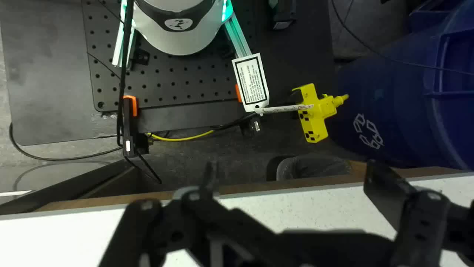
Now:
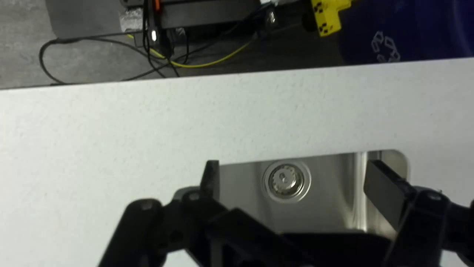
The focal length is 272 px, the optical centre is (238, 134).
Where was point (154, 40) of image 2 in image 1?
[128, 150]
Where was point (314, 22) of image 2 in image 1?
[301, 127]
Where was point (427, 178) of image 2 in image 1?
out of view
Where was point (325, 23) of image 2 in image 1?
[311, 131]
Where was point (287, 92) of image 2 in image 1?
[275, 218]
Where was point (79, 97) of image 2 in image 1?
[27, 231]
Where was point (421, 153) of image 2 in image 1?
out of view
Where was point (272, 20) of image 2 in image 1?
[257, 129]
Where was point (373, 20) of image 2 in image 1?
[353, 102]
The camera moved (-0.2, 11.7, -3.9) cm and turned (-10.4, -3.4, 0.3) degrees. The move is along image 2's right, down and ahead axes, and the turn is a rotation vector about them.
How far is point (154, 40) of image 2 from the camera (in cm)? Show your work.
Match in image 1: (128, 150)
Lens distortion: small
With the camera's turn undone = (128, 150) rotated by (10.4, 3.4, -0.3) degrees = (146, 101)
Shift in y = 101 - 40 = 61 px
Pixels from centre = 101 - 134 = -33 px
Depth = (focal length * move down - pixels from centre * move ahead) / shift = (272 * 11.7 - (-33) * (-3.9)) / 61 = (3182.4 - 128.7) / 61 = 3053.7 / 61 = 50.1 cm
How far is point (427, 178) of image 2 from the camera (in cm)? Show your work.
Match in image 1: out of view, so can't triangulate
Depth ≈ 50.3 cm
